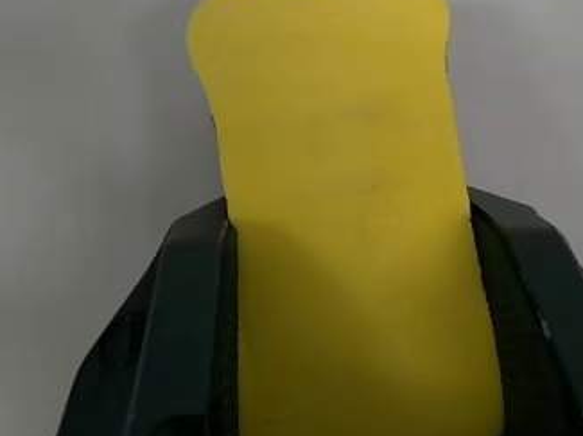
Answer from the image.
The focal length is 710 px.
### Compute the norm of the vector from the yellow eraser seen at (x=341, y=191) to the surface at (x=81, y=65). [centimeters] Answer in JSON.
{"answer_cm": 4.8}

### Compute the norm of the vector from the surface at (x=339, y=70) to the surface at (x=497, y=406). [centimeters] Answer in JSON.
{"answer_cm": 4.4}

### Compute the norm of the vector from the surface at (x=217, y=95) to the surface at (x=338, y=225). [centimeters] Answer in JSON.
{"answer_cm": 2.3}

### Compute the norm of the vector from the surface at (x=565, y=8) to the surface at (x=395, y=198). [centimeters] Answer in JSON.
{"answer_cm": 5.3}

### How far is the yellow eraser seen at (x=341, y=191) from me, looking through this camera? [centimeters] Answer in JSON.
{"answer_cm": 8.7}

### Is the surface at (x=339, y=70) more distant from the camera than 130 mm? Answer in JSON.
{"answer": false}

